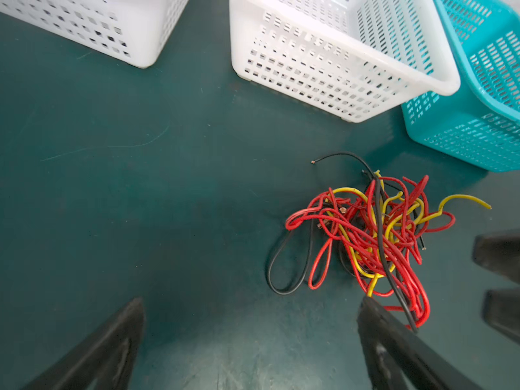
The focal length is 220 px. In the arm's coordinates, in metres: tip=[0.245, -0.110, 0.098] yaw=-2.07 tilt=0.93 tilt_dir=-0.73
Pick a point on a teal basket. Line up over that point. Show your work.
Teal basket: at (497, 125)
Spot straight below the gripper: (213, 307)
Gap right in the picture ≈ 0.318 m
Gap up in the picture ≈ 0.180 m
Picture right, in the arm's axes = (cos(yaw), sin(yaw)) = (cos(-2.07), sin(-2.07)) = (-0.479, -0.878)
Picture up, in the arm's axes = (-sin(yaw), cos(yaw)) = (0.878, -0.479)
Move = gap right × picture right + gap up × picture up = 0.318 × (-0.479, -0.878) + 0.180 × (0.878, -0.479) = (0.006, -0.365) m
Target = tip + move = (0.245, -0.110) + (0.006, -0.365) = (0.251, -0.475) m
Length of the move = √(0.006² + (-0.365)²) = 0.365 m
Already lined up (within 0.02 m)? 0.365 ≥ 0.02, so no
